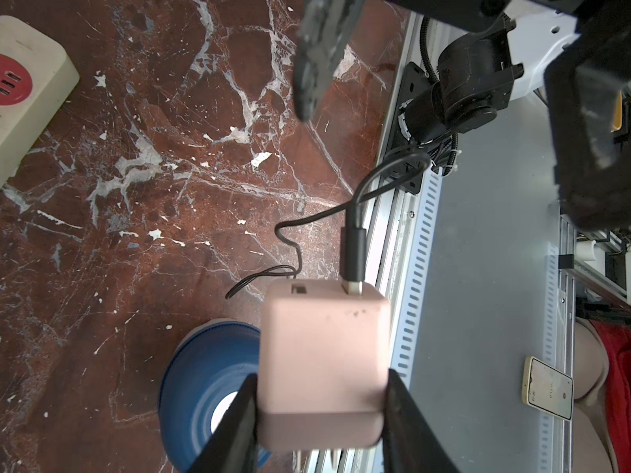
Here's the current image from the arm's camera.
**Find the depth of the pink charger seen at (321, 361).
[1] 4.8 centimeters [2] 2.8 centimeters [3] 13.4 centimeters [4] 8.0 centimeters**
[4]

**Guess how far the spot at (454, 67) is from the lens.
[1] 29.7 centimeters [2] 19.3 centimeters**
[1]

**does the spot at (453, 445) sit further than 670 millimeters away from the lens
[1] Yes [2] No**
[2]

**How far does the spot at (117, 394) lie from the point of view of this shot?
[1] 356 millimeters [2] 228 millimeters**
[2]

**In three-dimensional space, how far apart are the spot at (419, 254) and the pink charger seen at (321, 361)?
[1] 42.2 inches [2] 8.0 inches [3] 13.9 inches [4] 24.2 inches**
[3]

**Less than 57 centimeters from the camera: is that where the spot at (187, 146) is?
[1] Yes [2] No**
[1]

